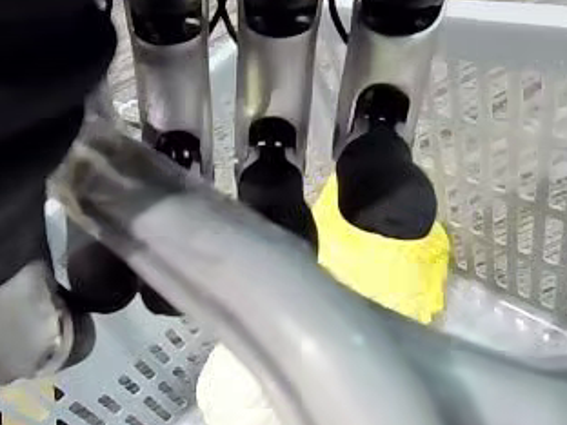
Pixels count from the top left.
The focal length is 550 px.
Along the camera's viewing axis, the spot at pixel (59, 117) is 65 mm out.
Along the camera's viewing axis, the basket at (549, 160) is 289 mm out.
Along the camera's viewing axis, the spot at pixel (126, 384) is 342 mm out.
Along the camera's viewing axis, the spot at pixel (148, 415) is 362 mm out.
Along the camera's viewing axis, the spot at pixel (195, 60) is 126 mm out.
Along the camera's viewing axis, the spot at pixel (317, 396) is 75 mm out.
